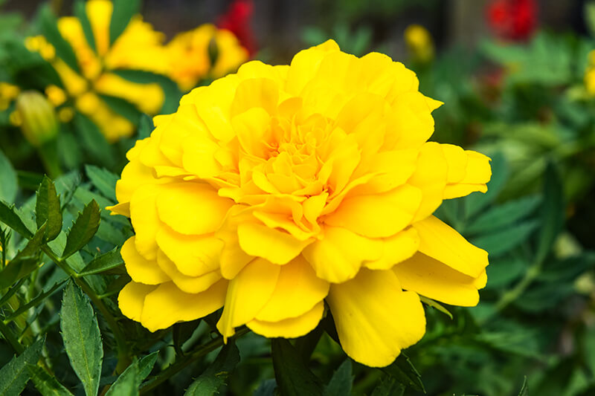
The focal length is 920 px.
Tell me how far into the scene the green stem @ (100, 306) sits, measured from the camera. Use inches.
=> 5.6 inches.
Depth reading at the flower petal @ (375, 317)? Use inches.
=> 5.0 inches.
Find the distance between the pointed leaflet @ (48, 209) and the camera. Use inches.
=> 5.2 inches.
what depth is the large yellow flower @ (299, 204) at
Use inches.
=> 5.2 inches.
